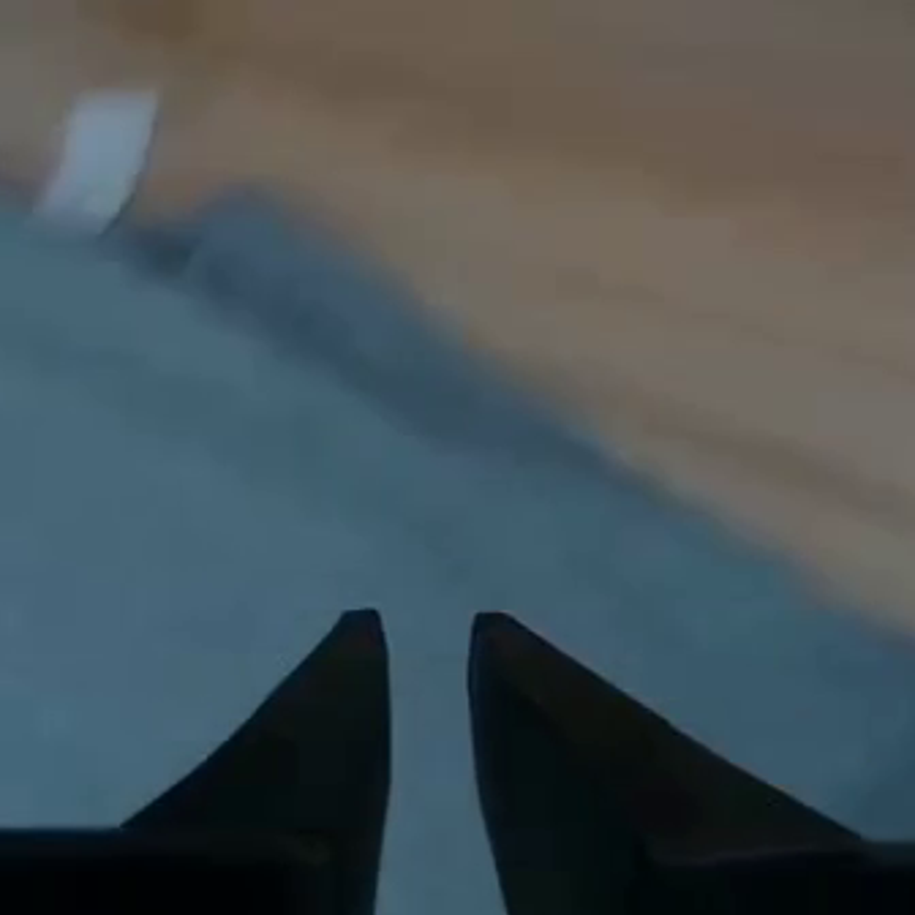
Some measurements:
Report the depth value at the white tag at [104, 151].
Roughly 30 centimeters.
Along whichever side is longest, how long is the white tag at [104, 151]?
Around 5 centimeters long.
